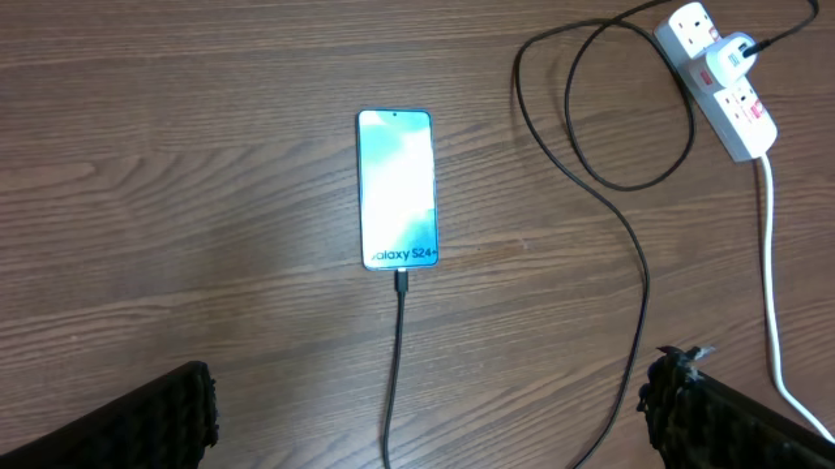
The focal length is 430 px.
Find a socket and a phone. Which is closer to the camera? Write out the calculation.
Socket: pixel (735, 111), depth ≈ 51.4 cm
Phone: pixel (398, 207), depth ≈ 42.0 cm
Comparison: 42.0 < 51.4
Closer to the camera: phone
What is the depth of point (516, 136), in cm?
46.5
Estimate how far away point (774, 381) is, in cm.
54.3
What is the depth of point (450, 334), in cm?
43.6
